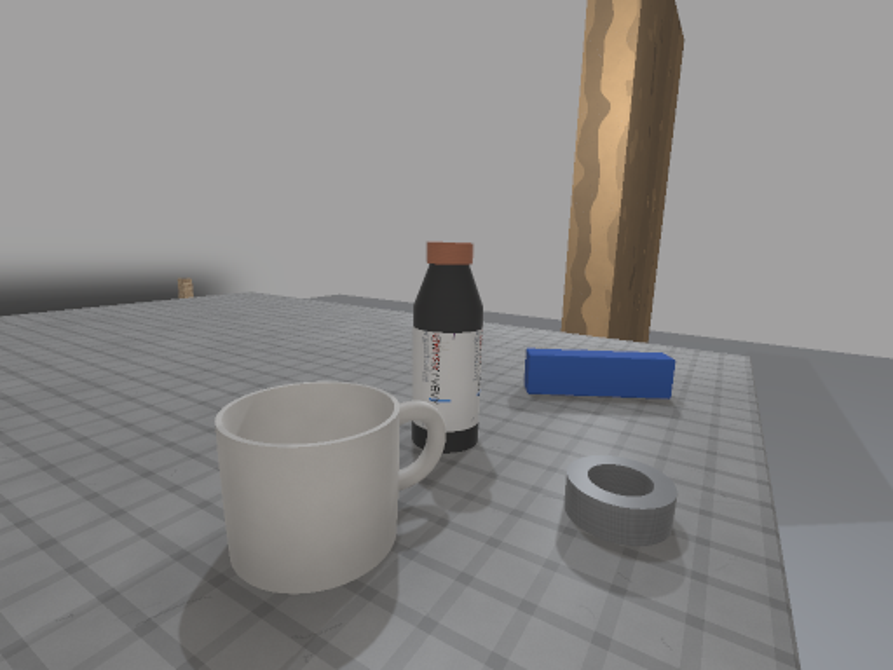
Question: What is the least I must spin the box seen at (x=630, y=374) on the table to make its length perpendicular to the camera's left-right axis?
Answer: 88°

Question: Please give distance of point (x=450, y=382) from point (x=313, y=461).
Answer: 13.3 cm

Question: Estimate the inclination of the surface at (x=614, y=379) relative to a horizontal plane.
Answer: 90°

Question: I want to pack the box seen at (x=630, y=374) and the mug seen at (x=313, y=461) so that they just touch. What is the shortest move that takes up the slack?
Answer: 18.2 cm

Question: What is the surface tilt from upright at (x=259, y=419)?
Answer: 0°

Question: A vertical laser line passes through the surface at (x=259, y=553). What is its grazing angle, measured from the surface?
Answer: 2°

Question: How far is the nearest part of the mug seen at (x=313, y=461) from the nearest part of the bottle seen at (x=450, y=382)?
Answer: 4.5 cm

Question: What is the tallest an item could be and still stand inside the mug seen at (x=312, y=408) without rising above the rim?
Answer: 6.0 cm

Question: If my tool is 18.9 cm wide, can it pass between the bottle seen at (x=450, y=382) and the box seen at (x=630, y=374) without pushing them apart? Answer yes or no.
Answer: no

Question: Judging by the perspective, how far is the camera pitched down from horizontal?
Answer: 12°

